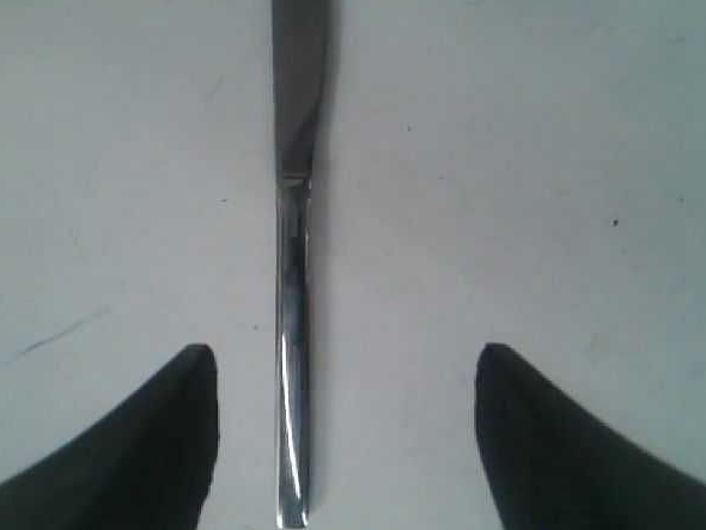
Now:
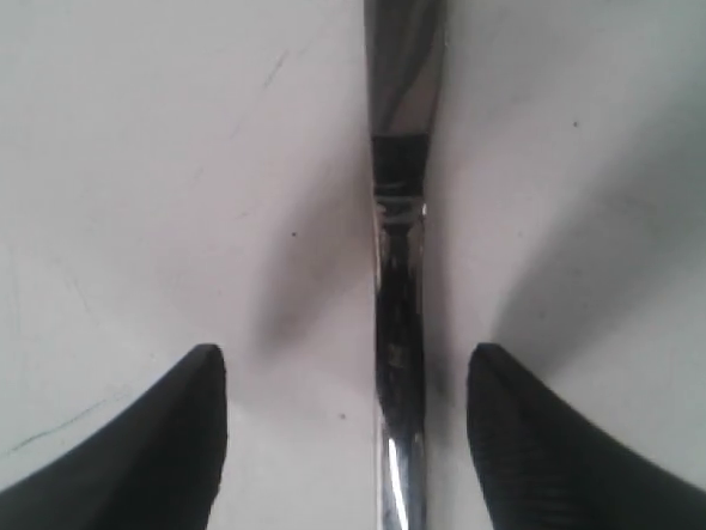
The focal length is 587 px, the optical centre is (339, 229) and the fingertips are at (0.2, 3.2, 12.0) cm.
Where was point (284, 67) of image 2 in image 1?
[222, 85]
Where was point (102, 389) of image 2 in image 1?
[89, 307]
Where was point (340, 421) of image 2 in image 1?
[253, 331]
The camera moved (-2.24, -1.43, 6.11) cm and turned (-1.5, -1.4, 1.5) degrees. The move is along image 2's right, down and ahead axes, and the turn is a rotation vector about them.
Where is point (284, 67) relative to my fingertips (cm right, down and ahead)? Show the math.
Match in image 1: (222, 85)
Lens distortion: small
Without the rotation = (222, 85) rotated by (1.5, 1.4, -1.5) degrees = (232, 72)
Shift in x = 232 − 284 = -52 px
Pixels from centre = 232 − 339 = -107 px
Depth = (focal length × move right − pixels from centre × move ahead) ÷ shift = (587 × (-2.24) − (-107) × 6.11) ÷ (-52) = (-1314.88 − (-653.77)) ÷ (-52) = -661.11 ÷ (-52) = 12.7 cm
Right of the camera = (x − centre x) × depth ÷ focal length = (284 − 339) × 12.7 ÷ 587 = -1.2 cm
Down from the camera = (y − centre y) × depth ÷ focal length = (67 − 229) × 12.7 ÷ 587 = -3.5 cm
Offset = (right, down, depth) − fingertips = (-1.2, -3.5, 12.7) − (0.2, 3.2, 12.0) = (-1.4, -6.7, 0.7) cm
Would closing now pinch that exact spot? no
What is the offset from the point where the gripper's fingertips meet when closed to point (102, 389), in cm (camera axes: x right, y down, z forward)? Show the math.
Match in image 1: (89, 307)
Lens distortion: small
Without the rotation = (89, 307) rotated by (1.5, 1.4, -1.5) degrees = (108, 297)
Shift in y = 297 − 389 = -92 px
Pixels from centre = 297 − 229 = 68 px
Depth = (focal length × move down − pixels from centre × move ahead) ÷ shift = (587 × (-1.43) − 68 × 6.11) ÷ (-92) = (-839.41 − 415.48) ÷ (-92) = -1254.89 ÷ (-92) = 13.6 cm
Right of the camera = (x − centre x) × depth ÷ focal length = (102 − 339) × 13.6 ÷ 587 = -5.5 cm
Down from the camera = (y − centre y) × depth ÷ focal length = (389 − 229) × 13.6 ÷ 587 = 3.7 cm
Offset = (right, down, depth) − fingertips = (-5.5, 3.7, 13.6) − (0.2, 3.2, 12.0) = (-5.7, 0.5, 1.6) cm
Would closing now pinch that exact spot? no
